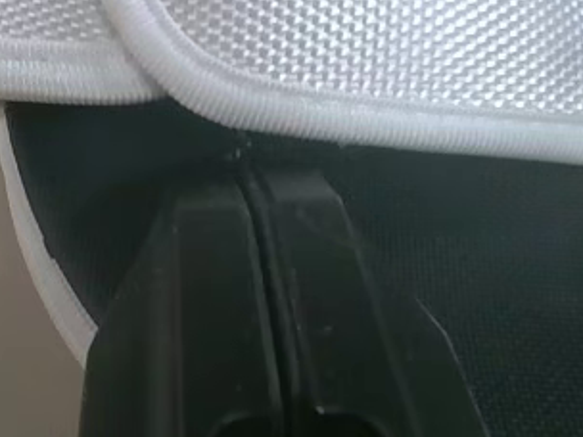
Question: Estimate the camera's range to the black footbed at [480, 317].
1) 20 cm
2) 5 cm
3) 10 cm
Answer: 3

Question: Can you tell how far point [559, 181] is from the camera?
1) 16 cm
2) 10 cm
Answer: 2

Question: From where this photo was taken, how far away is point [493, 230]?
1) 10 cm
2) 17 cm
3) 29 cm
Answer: 1

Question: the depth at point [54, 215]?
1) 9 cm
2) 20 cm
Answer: 1

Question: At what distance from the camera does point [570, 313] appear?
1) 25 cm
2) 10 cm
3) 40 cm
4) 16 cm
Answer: 2

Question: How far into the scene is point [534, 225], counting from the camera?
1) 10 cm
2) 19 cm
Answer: 1

